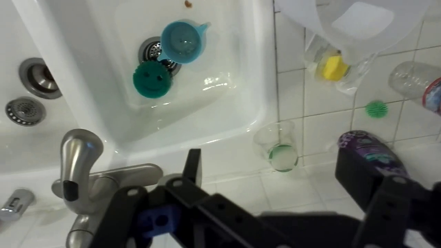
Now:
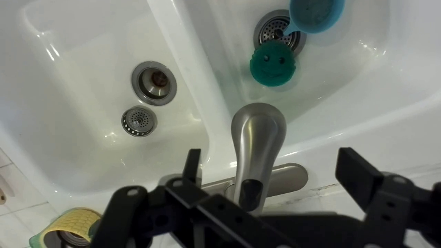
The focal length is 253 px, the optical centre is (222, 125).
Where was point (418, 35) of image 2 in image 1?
[249, 80]
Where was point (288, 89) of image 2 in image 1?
[168, 101]
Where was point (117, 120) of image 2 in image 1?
[2, 108]
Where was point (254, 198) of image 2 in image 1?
[71, 193]
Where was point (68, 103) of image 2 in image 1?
out of view
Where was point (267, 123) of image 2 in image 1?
[83, 144]
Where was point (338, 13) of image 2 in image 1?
[200, 51]
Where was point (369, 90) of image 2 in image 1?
[219, 112]
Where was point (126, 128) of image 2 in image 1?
[11, 116]
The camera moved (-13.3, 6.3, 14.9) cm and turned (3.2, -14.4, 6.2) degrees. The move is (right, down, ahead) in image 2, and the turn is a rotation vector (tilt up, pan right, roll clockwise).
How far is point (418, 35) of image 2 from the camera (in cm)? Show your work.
Same point in image 1: (249, 80)
Lens distortion: small
Corrected for the turn = (249, 80) rotated by (-3.2, 14.4, -6.2) degrees = (311, 86)
Shift in x = 311 - 418 = -107 px
Pixels from centre = 311 - 222 = 89 px
Depth = (focal length × move right - pixels from centre × move ahead) / shift = (253 × (-13.3) - 89 × 14.9) / (-107) = (-3364.9 - 1326.1) / (-107) = -4691 / (-107) = 43.8 cm
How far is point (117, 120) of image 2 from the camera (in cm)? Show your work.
Same point in image 1: (2, 108)
Lens distortion: small
Corrected for the turn = (2, 108) rotated by (-3.2, 14.4, -6.2) degrees = (95, 141)
Shift in x = 95 - 117 = -22 px
Pixels from centre = 95 - 222 = -127 px
Depth = (focal length × move right - pixels from centre × move ahead) / shift = (253 × (-13.3) - (-127) × 14.9) / (-22) = (-3364.9 - (-1892.3)) / (-22) = -1472.6 / (-22) = 66.9 cm
